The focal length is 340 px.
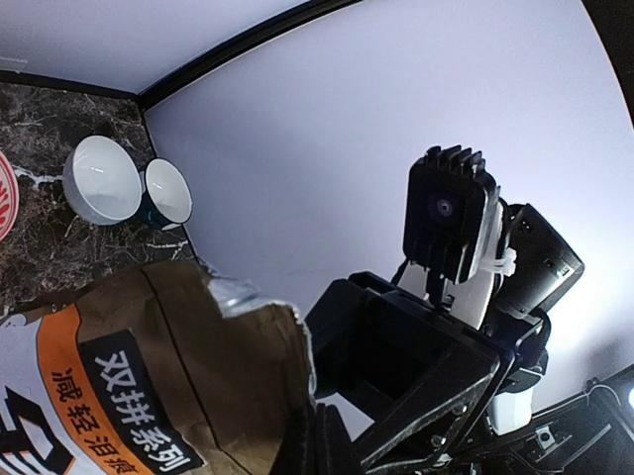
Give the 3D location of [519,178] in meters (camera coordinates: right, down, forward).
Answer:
(0.400, -0.114, 0.552)

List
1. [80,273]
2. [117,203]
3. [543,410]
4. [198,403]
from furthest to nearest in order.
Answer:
1. [543,410]
2. [117,203]
3. [80,273]
4. [198,403]

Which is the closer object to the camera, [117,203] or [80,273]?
[80,273]

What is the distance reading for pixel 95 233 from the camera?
398 millimetres

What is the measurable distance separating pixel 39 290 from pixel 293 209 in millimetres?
456

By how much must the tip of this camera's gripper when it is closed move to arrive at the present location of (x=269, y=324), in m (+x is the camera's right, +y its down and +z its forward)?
(-0.014, -0.029, 0.003)

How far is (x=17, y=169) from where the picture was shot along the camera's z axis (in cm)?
29.3

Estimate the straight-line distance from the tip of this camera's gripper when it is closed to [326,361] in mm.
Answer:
70

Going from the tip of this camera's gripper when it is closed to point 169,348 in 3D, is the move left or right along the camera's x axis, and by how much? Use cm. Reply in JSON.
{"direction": "left", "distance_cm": 4.3}

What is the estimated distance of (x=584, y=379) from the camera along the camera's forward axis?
59.6 centimetres

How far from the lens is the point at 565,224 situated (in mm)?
549

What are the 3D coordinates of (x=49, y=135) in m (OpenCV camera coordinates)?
(-0.349, -0.140, 0.351)

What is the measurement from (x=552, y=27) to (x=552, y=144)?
25.2cm

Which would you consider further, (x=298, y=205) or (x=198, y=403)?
(x=298, y=205)

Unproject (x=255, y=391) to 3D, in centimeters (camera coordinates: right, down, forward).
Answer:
(-1.5, 4.4, 9.1)

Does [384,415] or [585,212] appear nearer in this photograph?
[384,415]

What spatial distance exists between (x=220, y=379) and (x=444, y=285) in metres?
0.115

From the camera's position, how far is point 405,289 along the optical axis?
0.189 meters

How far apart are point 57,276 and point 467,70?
0.715m

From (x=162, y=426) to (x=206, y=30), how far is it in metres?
0.611

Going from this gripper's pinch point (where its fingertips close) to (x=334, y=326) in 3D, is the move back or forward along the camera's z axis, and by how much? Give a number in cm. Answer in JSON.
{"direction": "forward", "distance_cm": 6.0}

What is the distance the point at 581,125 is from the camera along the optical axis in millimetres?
500

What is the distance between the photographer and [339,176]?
61.4 centimetres

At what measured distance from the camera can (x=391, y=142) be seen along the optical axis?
585 mm

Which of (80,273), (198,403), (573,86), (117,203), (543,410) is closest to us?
(198,403)

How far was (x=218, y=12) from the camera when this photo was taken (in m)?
0.464

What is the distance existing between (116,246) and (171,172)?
0.160 metres
